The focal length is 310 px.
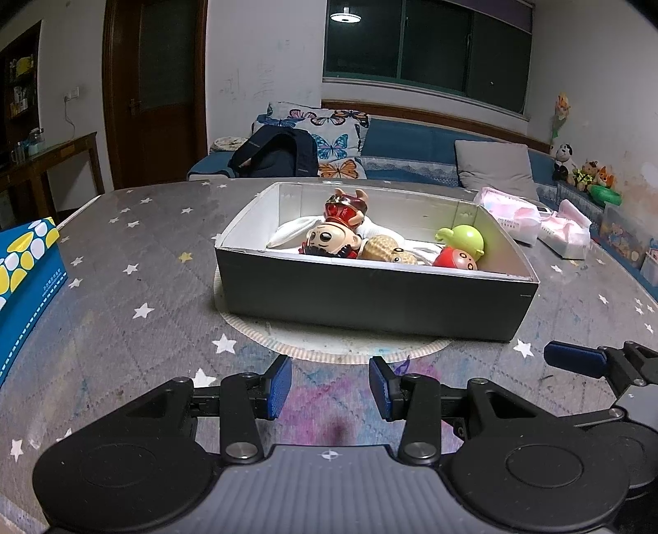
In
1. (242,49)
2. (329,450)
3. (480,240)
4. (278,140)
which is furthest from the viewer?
(242,49)

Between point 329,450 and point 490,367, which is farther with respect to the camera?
point 490,367

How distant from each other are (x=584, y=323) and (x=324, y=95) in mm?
2348

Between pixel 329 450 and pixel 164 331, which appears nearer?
pixel 329 450

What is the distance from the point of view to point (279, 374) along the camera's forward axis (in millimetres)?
121

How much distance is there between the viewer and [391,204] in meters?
0.39

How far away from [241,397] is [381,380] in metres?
0.06

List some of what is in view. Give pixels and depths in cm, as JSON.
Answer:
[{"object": "box", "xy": [370, 302], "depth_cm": 24.6}, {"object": "round paper mat", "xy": [329, 347], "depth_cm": 25.1}, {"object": "red round toy", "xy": [455, 259], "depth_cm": 27.5}, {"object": "table", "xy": [136, 288], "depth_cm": 29.8}, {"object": "peanut-shaped toy", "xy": [389, 251], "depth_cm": 29.0}]

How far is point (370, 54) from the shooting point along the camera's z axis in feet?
6.63

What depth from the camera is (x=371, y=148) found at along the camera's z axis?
5.843ft

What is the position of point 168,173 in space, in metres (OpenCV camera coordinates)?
(-1.279, -0.910, 2.046)

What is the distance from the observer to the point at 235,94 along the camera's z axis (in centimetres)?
163.7

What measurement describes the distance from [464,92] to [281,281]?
2.97m

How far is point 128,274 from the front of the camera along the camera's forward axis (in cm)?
31.8

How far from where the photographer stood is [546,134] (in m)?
2.01

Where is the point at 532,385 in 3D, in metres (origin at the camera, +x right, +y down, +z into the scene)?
(0.178, 0.085, 0.219)

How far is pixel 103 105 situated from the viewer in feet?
4.79

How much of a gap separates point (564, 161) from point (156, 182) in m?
3.32
